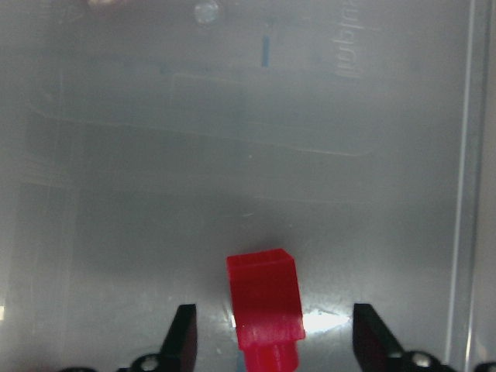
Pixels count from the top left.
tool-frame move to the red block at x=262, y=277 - left: 0.3 inches, up: 0.7 inches and forward: 0.0 inches
